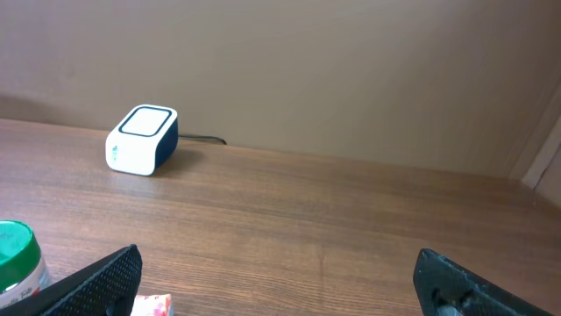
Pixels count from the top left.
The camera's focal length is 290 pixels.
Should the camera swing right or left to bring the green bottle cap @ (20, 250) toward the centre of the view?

Left

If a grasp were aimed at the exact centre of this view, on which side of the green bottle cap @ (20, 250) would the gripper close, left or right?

Right

